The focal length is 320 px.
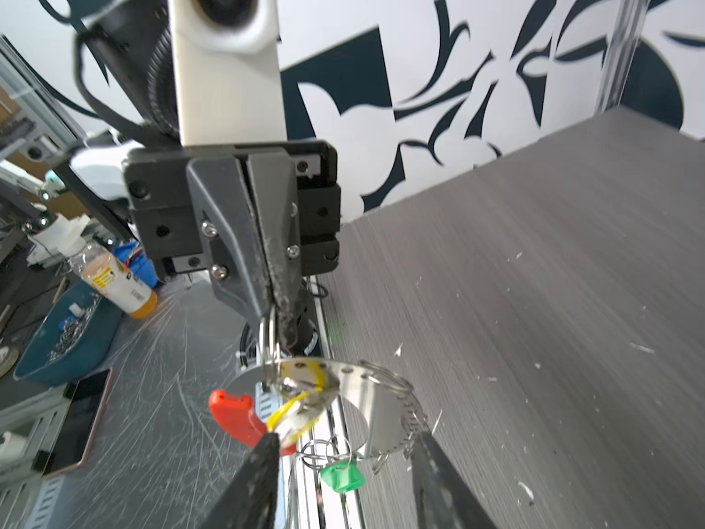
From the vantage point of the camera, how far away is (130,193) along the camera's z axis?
139 mm

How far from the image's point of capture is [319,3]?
0.51 m

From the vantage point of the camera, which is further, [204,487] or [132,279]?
[132,279]

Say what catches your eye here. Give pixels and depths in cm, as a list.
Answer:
- table (601, 274): 45.5 cm

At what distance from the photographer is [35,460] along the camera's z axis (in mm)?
501

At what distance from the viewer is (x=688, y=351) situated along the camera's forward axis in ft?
1.21

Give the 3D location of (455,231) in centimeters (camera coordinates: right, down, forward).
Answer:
(18.8, -5.6, 58.7)

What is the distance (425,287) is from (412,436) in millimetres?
442

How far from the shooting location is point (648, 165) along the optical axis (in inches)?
21.85

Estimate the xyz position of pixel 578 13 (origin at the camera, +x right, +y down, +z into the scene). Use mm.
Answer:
(425, -442, 608)

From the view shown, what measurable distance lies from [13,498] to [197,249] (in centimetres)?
67.7

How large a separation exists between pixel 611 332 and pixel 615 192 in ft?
0.86

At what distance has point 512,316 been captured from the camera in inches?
17.83

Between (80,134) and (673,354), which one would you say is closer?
(673,354)

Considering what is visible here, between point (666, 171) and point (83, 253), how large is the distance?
103.8 cm

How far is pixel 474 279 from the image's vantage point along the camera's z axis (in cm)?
51.0

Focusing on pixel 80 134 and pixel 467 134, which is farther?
pixel 467 134

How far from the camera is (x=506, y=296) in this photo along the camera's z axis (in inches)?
18.72
